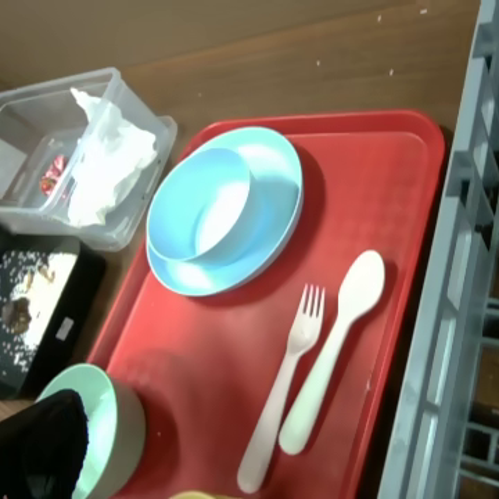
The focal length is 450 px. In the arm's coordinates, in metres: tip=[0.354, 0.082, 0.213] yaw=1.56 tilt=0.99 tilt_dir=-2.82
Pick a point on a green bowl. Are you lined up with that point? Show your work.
Green bowl: pixel (112, 406)
Where the gripper would land, going straight down: (452, 457)
Offset right in the picture ≈ -0.260 m
Offset up in the picture ≈ 0.040 m
Picture right, in the arm's axes = (cos(yaw), sin(yaw)) = (cos(1.56), sin(1.56)) = (0.011, 1.000)
Picture up, in the arm's axes = (-sin(yaw), cos(yaw)) = (-1.000, 0.011)
Move = offset right × picture right + offset up × picture up = -0.260 × (0.011, 1.000) + 0.040 × (-1.000, 0.011) = (-0.043, -0.260) m
Target = tip + move = (0.354, 0.082) + (-0.043, -0.260) = (0.311, -0.178) m
Length of the move = √((-0.043)² + (-0.260)²) = 0.264 m
Lined up (within 0.02 m)? 0.264 ≥ 0.02, so no
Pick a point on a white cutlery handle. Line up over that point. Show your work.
White cutlery handle: pixel (297, 429)
Where the gripper would land, going straight down: (452, 457)
Offset right in the picture ≈ -0.108 m
Offset up in the picture ≈ 0.021 m
Picture right, in the arm's axes = (cos(yaw), sin(yaw)) = (cos(1.56), sin(1.56)) = (0.011, 1.000)
Picture up, in the arm's axes = (-sin(yaw), cos(yaw)) = (-1.000, 0.011)
Move = offset right × picture right + offset up × picture up = -0.108 × (0.011, 1.000) + 0.021 × (-1.000, 0.011) = (-0.022, -0.108) m
Target = tip + move = (0.354, 0.082) + (-0.022, -0.108) = (0.332, -0.026) m
Length of the move = √((-0.022)² + (-0.108)²) = 0.110 m
Lined up already (within 0.02 m)? 0.110 ≥ 0.02, so no
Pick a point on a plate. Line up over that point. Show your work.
Plate: pixel (191, 279)
Where the gripper would land, going straight down: (452, 457)
Offset right in the picture ≈ -0.224 m
Offset up in the picture ≈ 0.159 m
Picture right, in the arm's axes = (cos(yaw), sin(yaw)) = (cos(1.56), sin(1.56)) = (0.011, 1.000)
Picture up, in the arm's axes = (-sin(yaw), cos(yaw)) = (-1.000, 0.011)
Move = offset right × picture right + offset up × picture up = -0.224 × (0.011, 1.000) + 0.159 × (-1.000, 0.011) = (-0.161, -0.222) m
Target = tip + move = (0.354, 0.082) + (-0.161, -0.222) = (0.193, -0.140) m
Length of the move = √((-0.161)² + (-0.222)²) = 0.274 m
Lined up already (within 0.02 m)? 0.274 ≥ 0.02, so no
